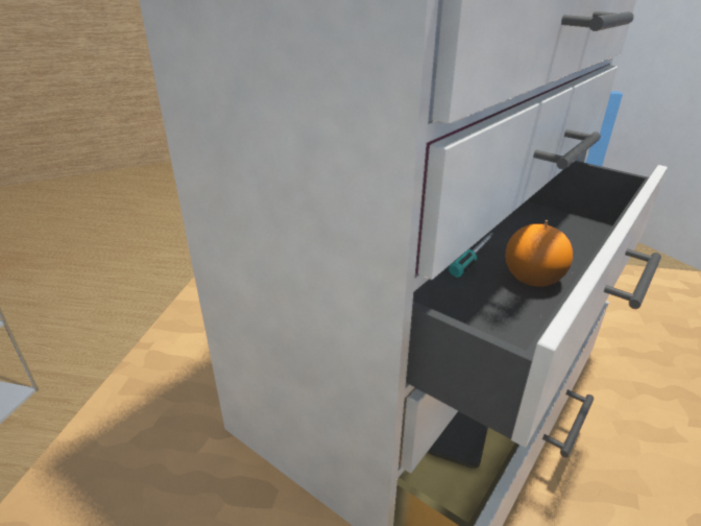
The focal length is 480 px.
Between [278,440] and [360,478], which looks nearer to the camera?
[360,478]

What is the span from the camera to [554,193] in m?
0.723

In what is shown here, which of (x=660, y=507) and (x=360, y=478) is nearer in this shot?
(x=360, y=478)

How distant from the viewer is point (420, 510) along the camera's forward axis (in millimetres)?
494

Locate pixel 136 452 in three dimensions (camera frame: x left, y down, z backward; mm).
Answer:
(281, 250, -657)

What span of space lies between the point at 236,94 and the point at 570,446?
538 millimetres

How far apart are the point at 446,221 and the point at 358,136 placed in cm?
8.7

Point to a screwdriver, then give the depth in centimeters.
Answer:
[466, 259], 56.5 centimeters

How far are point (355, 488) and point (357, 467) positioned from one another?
0.040 metres

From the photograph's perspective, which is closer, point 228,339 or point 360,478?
point 360,478

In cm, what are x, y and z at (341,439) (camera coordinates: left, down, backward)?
(0.8, 18.3, -49.7)

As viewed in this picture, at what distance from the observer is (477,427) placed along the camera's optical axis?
2.134ft

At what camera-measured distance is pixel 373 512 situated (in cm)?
51.8

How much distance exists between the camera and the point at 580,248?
2.050ft

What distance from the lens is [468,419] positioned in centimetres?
66.3

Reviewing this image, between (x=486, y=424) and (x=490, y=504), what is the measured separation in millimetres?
135

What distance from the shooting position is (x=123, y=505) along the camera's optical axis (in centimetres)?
59.3

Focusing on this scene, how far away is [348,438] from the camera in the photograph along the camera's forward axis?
1.599 feet
